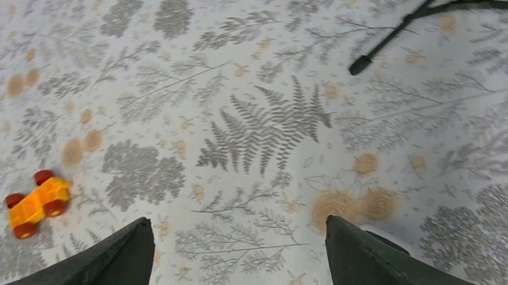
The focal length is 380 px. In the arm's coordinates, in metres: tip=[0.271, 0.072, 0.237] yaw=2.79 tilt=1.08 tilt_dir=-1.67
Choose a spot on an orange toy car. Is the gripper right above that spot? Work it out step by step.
Orange toy car: pixel (42, 204)
Where the gripper would land: (347, 230)
Error right in the picture ~ -0.388 m
Error up in the picture ~ 0.036 m
Picture right, in the arm's axes = (cos(yaw), sin(yaw)) = (cos(2.79), sin(2.79)) = (-0.939, 0.344)
Picture up, in the arm's axes = (-sin(yaw), cos(yaw)) = (-0.344, -0.939)
Move = error right * picture right + error up * picture up = -0.388 * (-0.939, 0.344) + 0.036 * (-0.344, -0.939) = (0.352, -0.167) m
Target = tip + move = (0.271, 0.072) + (0.352, -0.167) = (0.623, -0.095) m
Length of the move = sqrt(0.352**2 + (-0.167)**2) = 0.390 m
Lined up (within 0.02 m)? 0.390 >= 0.02, so no
